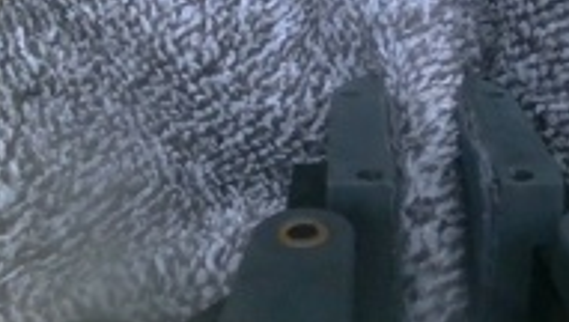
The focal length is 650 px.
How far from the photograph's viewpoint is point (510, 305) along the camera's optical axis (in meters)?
0.08

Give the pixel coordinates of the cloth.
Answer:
[221, 16]

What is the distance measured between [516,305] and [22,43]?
7.8cm

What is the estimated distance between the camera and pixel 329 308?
6.0cm

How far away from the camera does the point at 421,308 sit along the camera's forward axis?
0.09 m

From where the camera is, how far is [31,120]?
0.322 feet

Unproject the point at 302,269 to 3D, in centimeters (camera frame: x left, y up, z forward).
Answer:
(-0.2, -1.1, 6.5)

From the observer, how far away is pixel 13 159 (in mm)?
97

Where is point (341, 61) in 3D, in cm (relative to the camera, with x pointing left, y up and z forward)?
(-0.9, 1.6, 10.3)

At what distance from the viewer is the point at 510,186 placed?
71mm

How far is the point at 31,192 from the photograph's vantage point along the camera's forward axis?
96 millimetres

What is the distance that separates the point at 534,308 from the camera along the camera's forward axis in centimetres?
7.5
